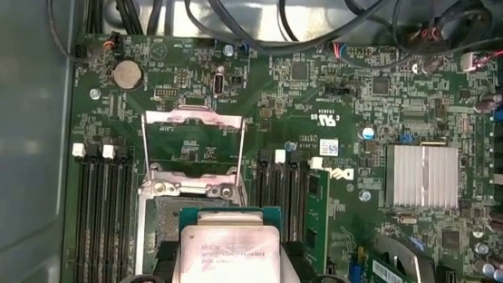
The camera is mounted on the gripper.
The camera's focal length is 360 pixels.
**Question:** To hold on to the finned heatsink with a single half-width crop, which side should I cut away, right or left?
a) left
b) right
**Answer:** a

**Question:** If this photo were rotated 180 degrees, would the finned heatsink end up right of centre?
a) no
b) yes
**Answer:** a

